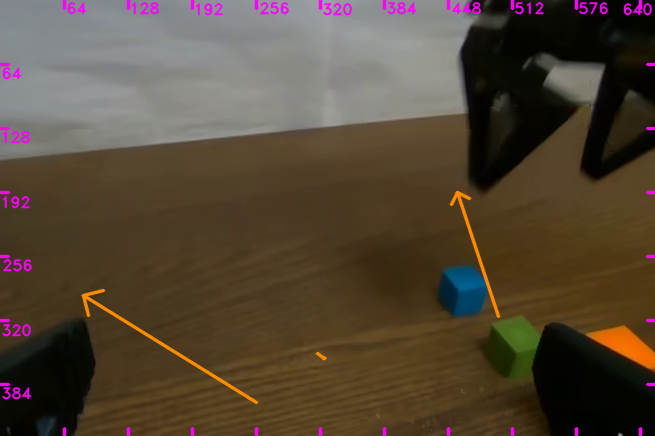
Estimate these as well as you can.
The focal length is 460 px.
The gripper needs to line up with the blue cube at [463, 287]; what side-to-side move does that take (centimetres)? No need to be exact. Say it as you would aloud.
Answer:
Right ten centimetres.
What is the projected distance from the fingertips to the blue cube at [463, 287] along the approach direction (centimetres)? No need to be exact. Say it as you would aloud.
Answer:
Twenty-one centimetres.
